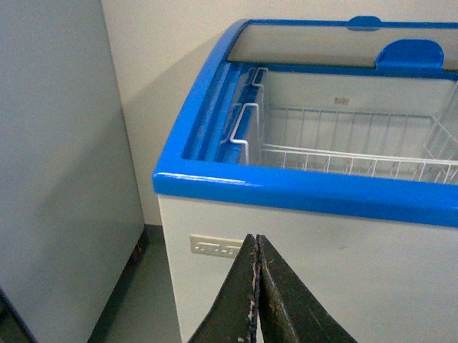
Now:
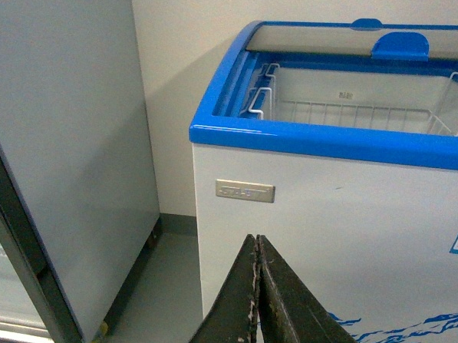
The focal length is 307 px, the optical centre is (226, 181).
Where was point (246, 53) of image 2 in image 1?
[228, 64]
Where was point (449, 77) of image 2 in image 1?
[456, 82]
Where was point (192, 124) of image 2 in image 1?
[157, 172]
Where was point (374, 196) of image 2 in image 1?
[386, 258]
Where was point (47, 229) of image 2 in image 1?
[5, 267]
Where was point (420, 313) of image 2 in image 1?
out of view
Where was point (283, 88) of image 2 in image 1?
[272, 94]
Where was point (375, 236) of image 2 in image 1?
[385, 299]
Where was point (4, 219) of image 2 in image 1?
out of view
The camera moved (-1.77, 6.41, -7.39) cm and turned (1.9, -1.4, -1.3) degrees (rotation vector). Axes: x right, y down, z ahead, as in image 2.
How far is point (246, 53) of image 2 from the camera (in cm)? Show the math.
Same point in image 1: (228, 64)
Lens distortion: small
Corrected for the turn = (228, 64) rotated by (-1.9, 1.4, 1.3) degrees = (238, 76)
Parallax in y = 76 − 53 = 23 px
Pixels from centre = 76 − 181 = -105 px
Depth = (focal length × move down − pixels from centre × move ahead) / parallax = (307 × 6.41 − (-105) × (-7.39)) / 23 = (1967.87 − 775.95) / 23 = 1191.92 / 23 = 51.8 cm
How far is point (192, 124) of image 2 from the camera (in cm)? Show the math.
Same point in image 1: (157, 172)
Lens distortion: small
Corrected for the turn = (157, 172) rotated by (-1.9, 1.4, 1.3) degrees = (165, 181)
Parallax in y = 181 − 124 = 57 px
Pixels from centre = 181 − 181 = 0 px
Depth = (focal length × move down − pixels from centre × move ahead) / parallax = (307 × 6.41 − 0 × (-7.39)) / 57 = (1967.87 − 0) / 57 = 1967.87 / 57 = 34.5 cm
